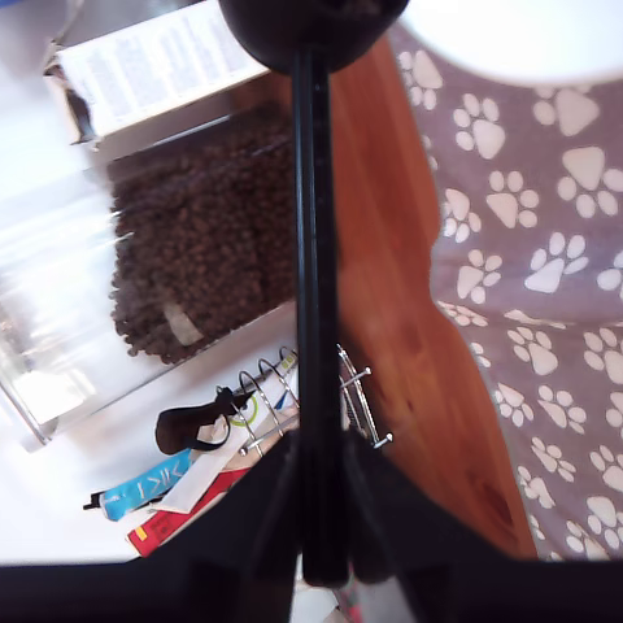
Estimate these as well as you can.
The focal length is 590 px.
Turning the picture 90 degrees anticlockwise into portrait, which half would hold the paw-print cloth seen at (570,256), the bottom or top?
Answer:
top
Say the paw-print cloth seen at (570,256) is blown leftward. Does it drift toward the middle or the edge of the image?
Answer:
the middle
